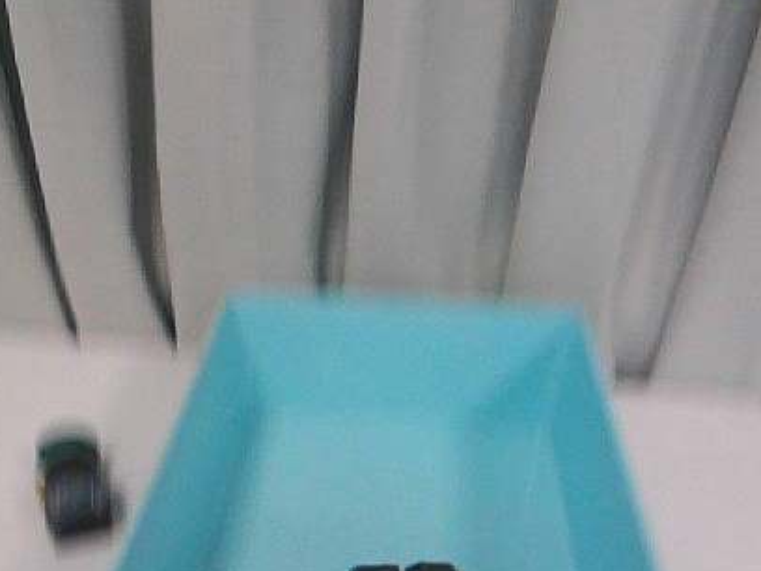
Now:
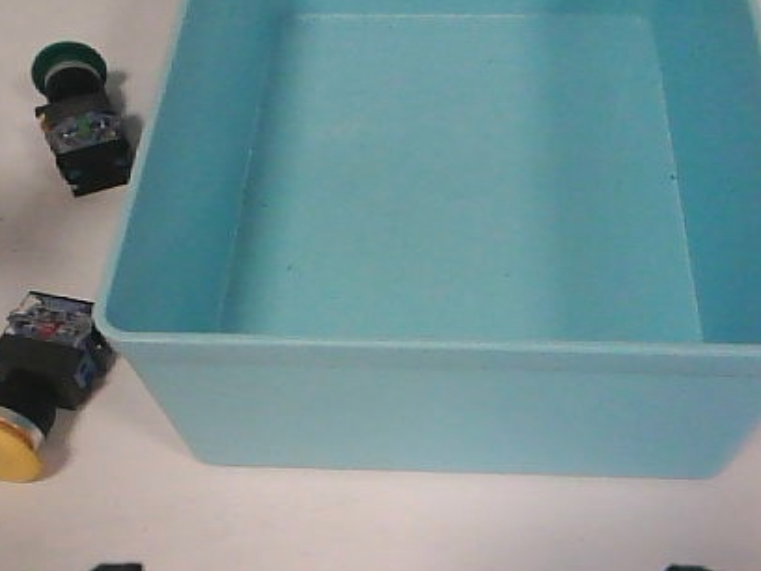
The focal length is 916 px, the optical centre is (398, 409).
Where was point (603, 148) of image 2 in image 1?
[511, 527]
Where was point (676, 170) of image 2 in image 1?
[571, 548]
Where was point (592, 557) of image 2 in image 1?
out of view
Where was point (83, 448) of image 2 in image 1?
out of view
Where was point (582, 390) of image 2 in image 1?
out of view
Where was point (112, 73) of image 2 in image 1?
[105, 449]
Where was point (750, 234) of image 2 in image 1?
out of view
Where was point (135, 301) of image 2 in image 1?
out of view
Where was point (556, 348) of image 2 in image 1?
out of view
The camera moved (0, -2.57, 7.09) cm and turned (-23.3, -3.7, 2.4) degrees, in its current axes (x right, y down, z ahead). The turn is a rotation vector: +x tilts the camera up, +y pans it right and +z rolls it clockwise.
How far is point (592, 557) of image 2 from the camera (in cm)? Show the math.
In image 1: out of view, so can't triangulate
Depth by eye ≈ 36.0 cm
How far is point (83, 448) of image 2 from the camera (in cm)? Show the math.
In image 1: out of view, so can't triangulate
Depth by eye ≈ 39.2 cm
